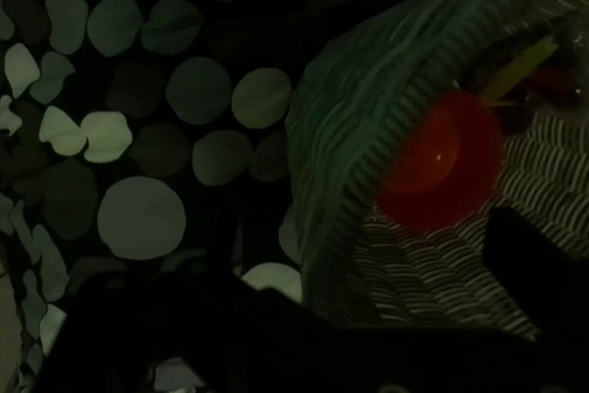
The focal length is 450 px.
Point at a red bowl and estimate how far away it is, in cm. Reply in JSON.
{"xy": [439, 184], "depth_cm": 41.3}
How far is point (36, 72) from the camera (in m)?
0.43
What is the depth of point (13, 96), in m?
0.46
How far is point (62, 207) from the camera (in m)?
0.44
